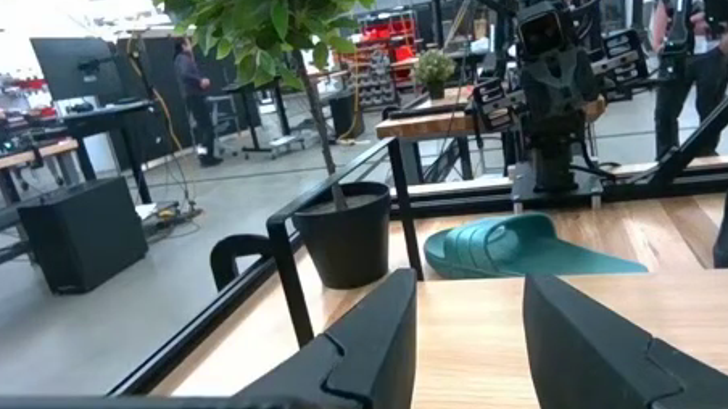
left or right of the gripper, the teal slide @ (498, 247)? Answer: right
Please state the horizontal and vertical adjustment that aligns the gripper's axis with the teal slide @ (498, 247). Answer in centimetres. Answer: right: 5.6 cm and down: 16.9 cm
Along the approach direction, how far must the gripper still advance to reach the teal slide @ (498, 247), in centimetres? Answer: approx. 39.7 cm
